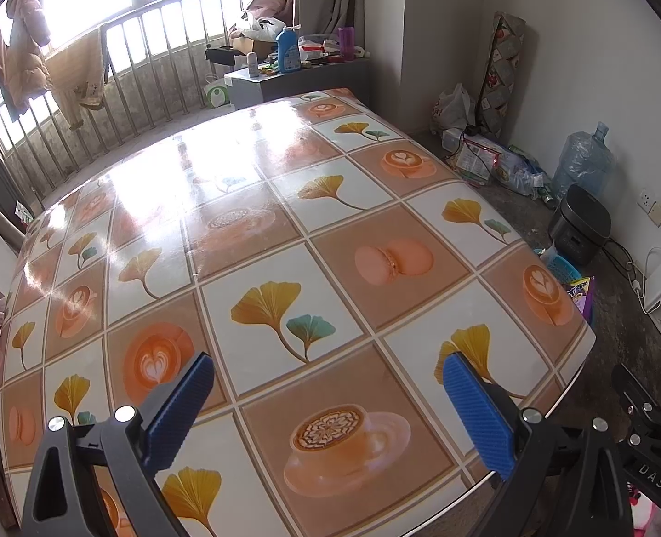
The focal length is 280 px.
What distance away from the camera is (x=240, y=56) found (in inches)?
51.15

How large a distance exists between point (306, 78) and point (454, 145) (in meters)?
0.741

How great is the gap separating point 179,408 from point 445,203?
10.46 inches

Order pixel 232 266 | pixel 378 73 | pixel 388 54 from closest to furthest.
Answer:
pixel 232 266 < pixel 388 54 < pixel 378 73

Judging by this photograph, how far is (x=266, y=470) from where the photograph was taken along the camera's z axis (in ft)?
0.417

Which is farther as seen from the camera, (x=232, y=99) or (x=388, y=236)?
(x=232, y=99)

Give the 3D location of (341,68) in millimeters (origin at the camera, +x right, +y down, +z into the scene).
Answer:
(51, -846, 982)

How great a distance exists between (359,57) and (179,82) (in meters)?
1.542

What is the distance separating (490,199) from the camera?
101.1 cm

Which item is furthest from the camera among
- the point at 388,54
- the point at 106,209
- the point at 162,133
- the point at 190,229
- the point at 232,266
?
the point at 162,133

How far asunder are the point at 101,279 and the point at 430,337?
0.994 ft

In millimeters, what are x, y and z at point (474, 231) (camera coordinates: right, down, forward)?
(130, -35, 233)

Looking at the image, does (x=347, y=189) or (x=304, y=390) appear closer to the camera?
(x=304, y=390)

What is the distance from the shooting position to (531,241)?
0.872 m

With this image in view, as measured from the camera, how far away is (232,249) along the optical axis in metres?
0.232

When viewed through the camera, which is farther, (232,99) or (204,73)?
(204,73)

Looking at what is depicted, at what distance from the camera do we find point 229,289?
20.7 centimetres

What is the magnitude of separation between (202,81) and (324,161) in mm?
2245

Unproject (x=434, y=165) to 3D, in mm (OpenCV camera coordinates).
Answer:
(122, -121, 301)

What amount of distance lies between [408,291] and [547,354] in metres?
0.121

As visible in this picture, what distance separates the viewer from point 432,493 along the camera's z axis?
11.4 centimetres

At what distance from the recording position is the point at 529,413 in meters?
0.061

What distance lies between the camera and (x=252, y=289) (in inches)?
8.14
